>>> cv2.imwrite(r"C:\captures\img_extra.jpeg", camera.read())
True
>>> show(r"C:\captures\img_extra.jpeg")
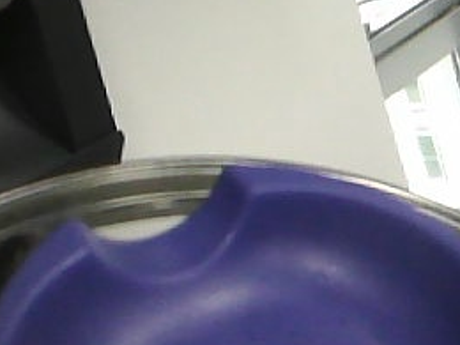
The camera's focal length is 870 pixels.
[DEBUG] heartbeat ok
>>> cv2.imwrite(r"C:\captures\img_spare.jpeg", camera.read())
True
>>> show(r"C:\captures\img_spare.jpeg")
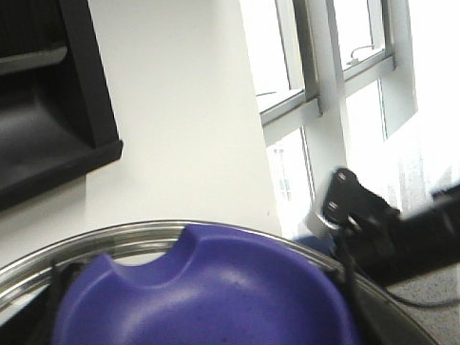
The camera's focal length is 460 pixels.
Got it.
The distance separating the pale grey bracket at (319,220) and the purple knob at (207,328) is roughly 14.8 in.
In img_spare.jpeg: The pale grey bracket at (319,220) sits 17.9 in from the camera.
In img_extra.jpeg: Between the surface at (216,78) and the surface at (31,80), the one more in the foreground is the surface at (31,80).
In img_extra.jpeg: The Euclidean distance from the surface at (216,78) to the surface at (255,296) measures 24.0 in.
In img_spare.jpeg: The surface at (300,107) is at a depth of 67.7 in.
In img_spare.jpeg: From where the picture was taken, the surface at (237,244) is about 4.0 in away.
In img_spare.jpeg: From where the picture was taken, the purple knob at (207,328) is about 3.6 in away.
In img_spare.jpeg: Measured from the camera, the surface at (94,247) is 6.4 in away.
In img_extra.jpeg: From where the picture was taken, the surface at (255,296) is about 3.9 in away.
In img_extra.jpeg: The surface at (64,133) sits 20.5 in from the camera.
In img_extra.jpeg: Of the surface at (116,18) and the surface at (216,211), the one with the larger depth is the surface at (116,18).
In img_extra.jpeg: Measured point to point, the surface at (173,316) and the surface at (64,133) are 17.2 in apart.
